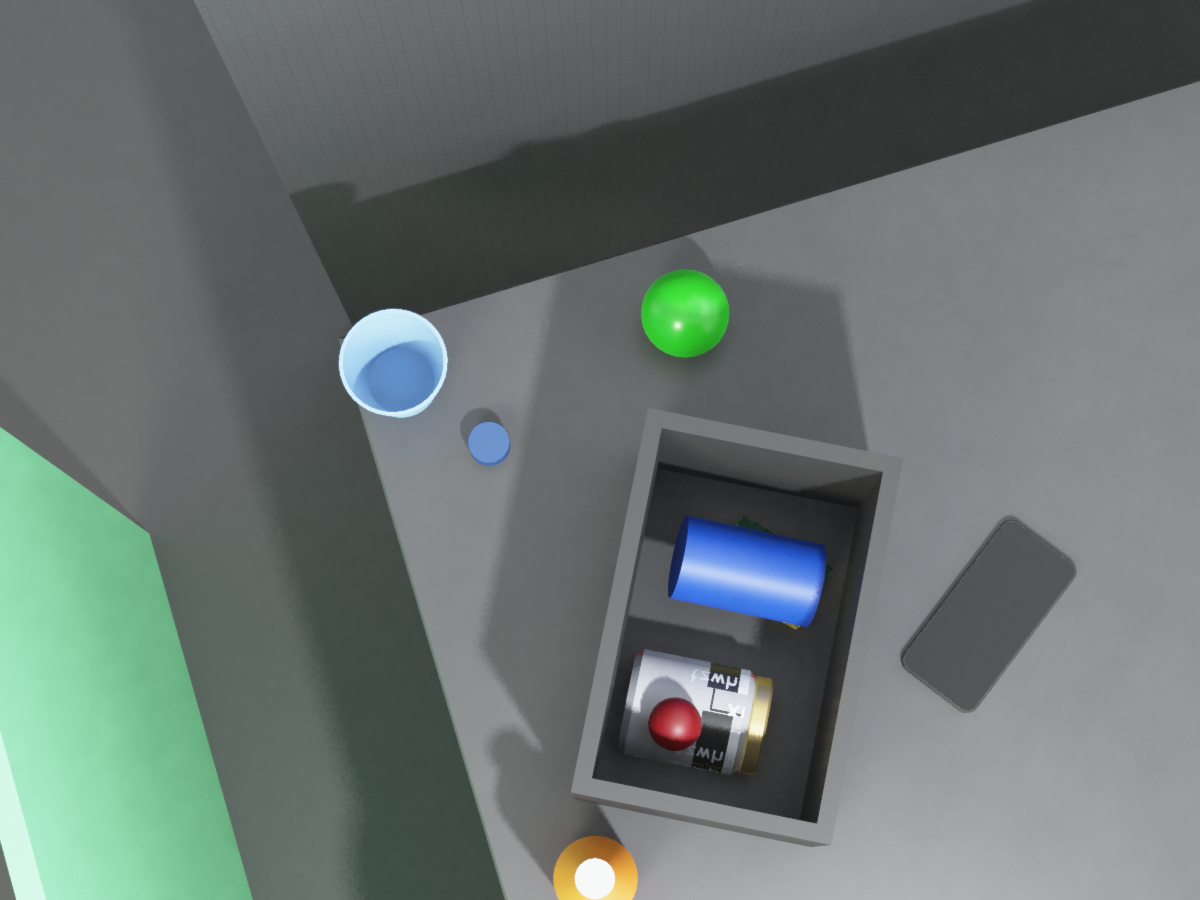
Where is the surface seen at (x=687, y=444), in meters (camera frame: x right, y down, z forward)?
(0.069, -0.004, 2.155)

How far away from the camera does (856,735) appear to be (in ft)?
7.494

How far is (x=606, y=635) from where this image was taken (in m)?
2.078

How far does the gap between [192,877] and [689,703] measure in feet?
2.255

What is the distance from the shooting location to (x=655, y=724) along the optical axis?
2.163 metres

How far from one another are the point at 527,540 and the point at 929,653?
0.351m

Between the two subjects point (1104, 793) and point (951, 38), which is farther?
point (951, 38)

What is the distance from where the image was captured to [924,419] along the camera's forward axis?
232.4 centimetres

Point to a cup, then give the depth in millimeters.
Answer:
[393, 363], 2330 millimeters

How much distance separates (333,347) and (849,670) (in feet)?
3.855

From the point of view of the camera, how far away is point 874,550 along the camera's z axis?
2.086 metres

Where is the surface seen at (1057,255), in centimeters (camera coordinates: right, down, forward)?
(39.3, -16.7, 234.5)

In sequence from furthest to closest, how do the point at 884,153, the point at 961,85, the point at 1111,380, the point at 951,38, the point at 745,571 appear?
the point at 884,153, the point at 961,85, the point at 951,38, the point at 1111,380, the point at 745,571

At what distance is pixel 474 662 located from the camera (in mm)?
2295

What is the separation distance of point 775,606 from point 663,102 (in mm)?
570

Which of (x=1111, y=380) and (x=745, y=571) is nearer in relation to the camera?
(x=745, y=571)

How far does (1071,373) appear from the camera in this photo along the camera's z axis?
7.643 ft

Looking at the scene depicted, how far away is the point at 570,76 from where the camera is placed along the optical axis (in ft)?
7.724

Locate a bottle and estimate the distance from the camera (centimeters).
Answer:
(595, 871), 206.1 centimeters
